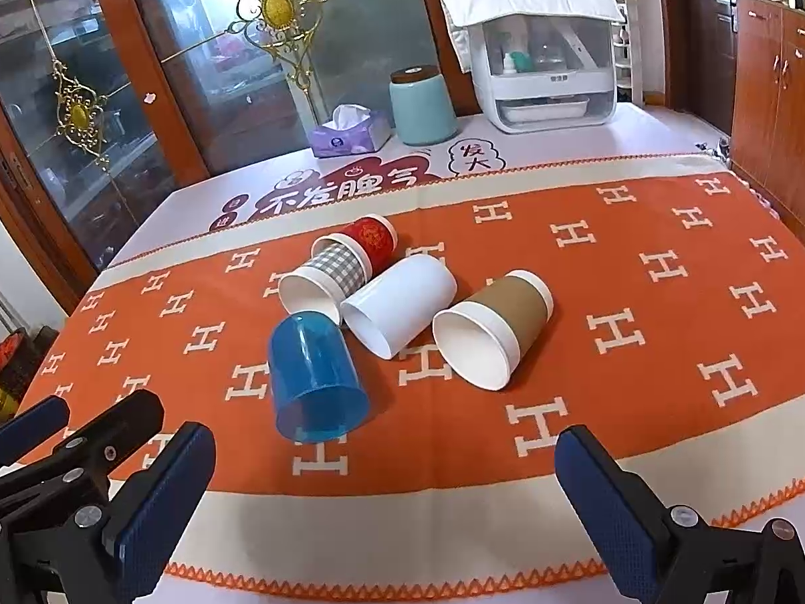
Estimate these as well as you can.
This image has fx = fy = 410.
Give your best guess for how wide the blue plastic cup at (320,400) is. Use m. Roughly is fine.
0.06
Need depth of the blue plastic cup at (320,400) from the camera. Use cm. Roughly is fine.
29
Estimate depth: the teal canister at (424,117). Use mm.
654
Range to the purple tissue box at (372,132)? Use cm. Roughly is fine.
71
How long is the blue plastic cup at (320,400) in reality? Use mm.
108
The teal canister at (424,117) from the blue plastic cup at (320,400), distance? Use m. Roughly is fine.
0.56
